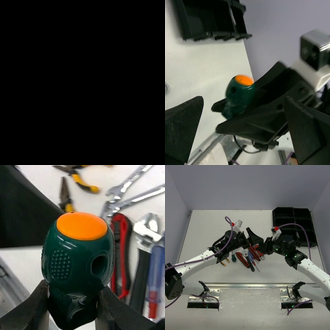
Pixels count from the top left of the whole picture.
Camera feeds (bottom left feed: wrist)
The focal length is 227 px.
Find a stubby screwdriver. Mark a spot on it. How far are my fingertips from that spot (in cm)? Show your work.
Where the fingertips would meet: pixel (71, 286), depth: about 14.9 cm
Stubby screwdriver: pixel (77, 258), depth: about 9.2 cm
Ahead = object depth - fingertip depth = 9.2 - 14.9 = -5.7 cm
Right of the fingertips: about 0.3 cm
Down from the fingertips: about -2.0 cm
Total distance = sqrt(ahead^2 + right^2 + down^2) = sqrt((-5.7)^2 + 0.3^2 + (-2.0)^2) = 6.0 cm
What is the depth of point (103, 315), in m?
0.093
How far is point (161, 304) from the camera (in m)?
0.317
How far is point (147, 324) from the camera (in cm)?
7.5
